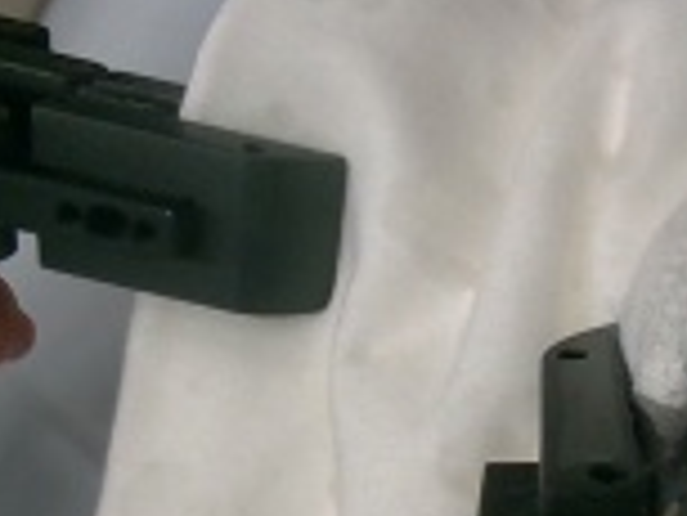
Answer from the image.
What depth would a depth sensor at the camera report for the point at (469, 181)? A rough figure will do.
12cm from the camera.

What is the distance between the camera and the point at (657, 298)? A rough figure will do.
9cm.

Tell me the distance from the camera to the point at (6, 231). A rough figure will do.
14cm.

